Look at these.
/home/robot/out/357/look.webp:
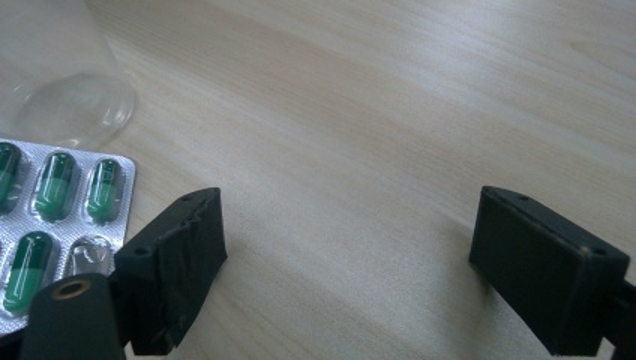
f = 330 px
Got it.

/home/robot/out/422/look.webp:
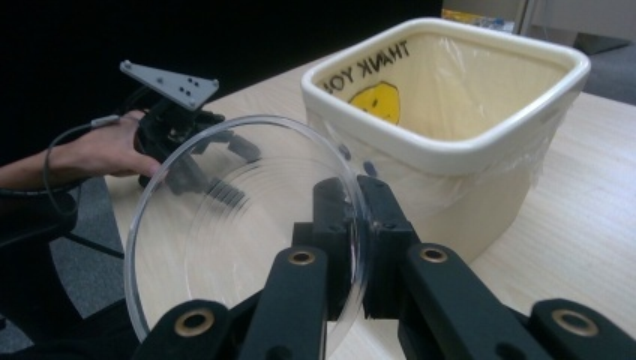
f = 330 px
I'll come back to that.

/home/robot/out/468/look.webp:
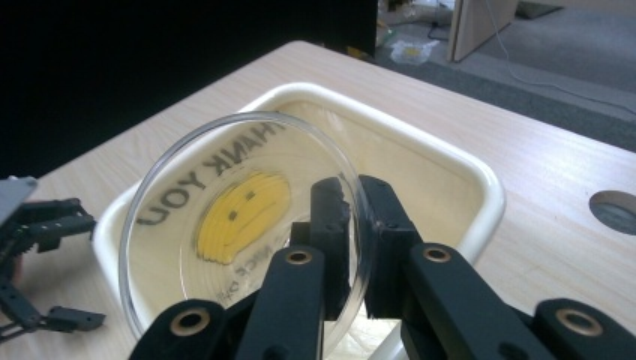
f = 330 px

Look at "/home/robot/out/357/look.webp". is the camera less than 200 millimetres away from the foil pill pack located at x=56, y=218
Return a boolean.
true
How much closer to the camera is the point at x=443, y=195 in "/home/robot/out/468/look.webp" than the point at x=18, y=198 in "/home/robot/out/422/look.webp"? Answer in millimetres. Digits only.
194
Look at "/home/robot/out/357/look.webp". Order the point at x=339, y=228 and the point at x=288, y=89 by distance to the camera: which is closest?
point at x=339, y=228
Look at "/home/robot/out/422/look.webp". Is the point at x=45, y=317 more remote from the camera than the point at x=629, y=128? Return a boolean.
true
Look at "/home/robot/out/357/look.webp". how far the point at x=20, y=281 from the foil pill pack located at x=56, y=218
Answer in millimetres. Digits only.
18
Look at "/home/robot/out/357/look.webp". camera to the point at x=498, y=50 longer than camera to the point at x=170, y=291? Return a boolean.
true
